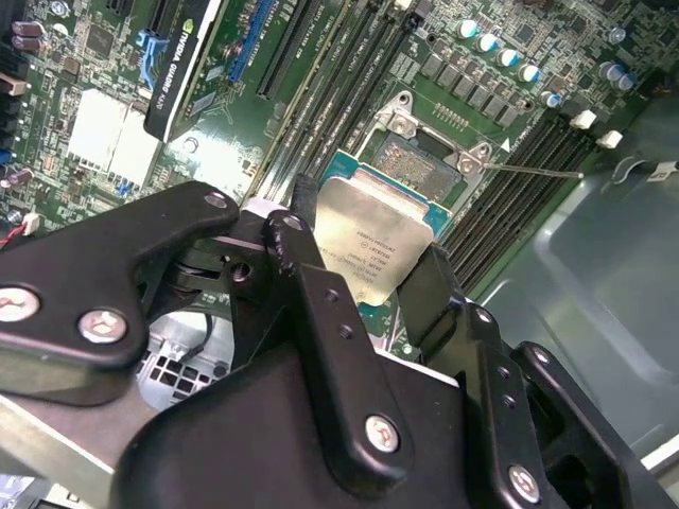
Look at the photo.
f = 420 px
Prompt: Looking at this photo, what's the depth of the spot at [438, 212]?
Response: The camera is 5.7 in from the spot at [438, 212].

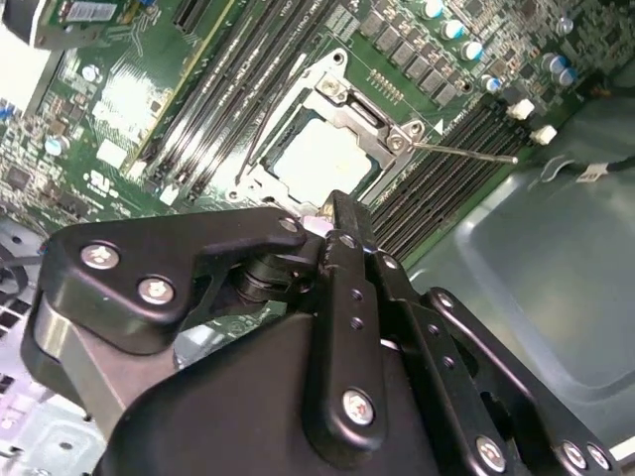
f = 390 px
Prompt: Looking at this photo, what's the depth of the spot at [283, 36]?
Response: The camera is 7.6 in from the spot at [283, 36].

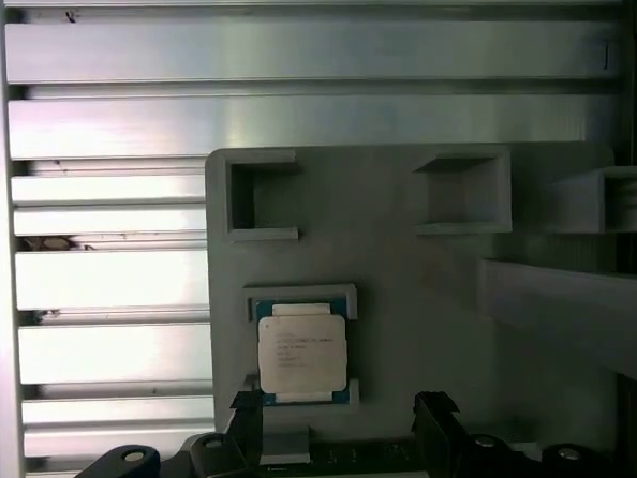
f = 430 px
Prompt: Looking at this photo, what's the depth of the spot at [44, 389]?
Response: The camera is 8.9 in from the spot at [44, 389].

